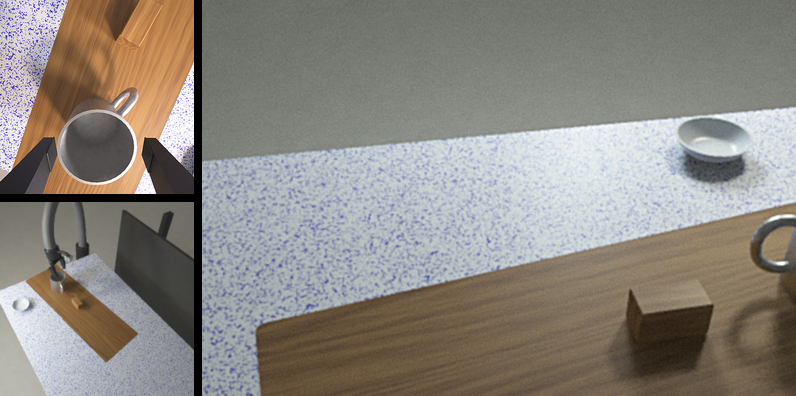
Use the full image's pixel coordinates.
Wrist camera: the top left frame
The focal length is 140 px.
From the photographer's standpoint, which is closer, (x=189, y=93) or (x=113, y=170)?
(x=113, y=170)

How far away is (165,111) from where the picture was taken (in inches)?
9.08

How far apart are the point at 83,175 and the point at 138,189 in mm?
155

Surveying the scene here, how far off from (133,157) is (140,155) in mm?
109

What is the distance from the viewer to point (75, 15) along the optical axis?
8.13 inches

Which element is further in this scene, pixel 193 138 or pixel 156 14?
pixel 193 138

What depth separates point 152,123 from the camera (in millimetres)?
232

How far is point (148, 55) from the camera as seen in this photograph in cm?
21.8

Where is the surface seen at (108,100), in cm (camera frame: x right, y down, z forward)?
(1.9, 0.6, 22.5)

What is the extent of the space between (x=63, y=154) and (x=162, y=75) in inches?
7.44

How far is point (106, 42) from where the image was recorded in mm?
213

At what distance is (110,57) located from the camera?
0.22m

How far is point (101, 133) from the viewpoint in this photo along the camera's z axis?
0.745 ft

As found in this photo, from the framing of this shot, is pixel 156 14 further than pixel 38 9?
No

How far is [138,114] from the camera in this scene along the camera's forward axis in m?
0.23

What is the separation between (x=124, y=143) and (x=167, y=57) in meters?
0.15

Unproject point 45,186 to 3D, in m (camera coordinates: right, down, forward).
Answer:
(-0.090, 0.158, 0.240)

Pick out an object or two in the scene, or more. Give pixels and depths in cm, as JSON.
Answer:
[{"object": "mug", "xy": [98, 140], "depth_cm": 22.9}, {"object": "block", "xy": [139, 23], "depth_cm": 17.9}]
